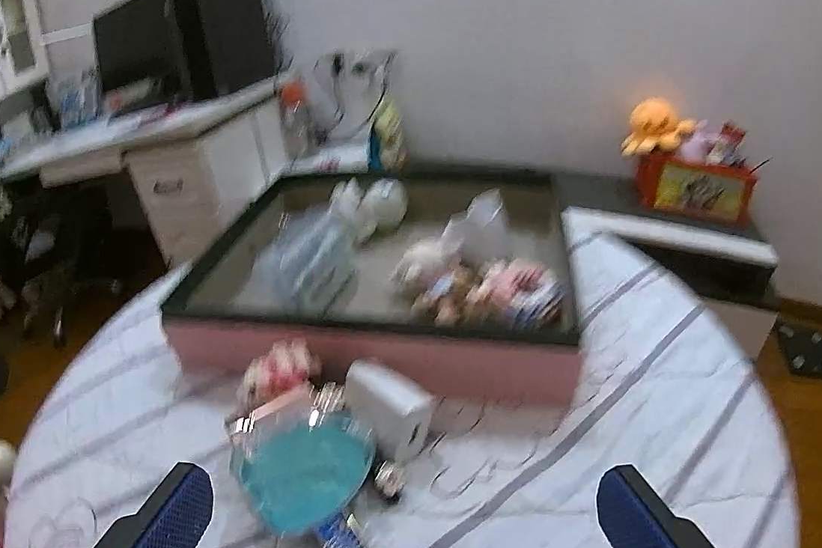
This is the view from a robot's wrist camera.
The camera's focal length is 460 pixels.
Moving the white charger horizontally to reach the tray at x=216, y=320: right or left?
Left.
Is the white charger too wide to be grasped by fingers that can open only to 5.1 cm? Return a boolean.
False
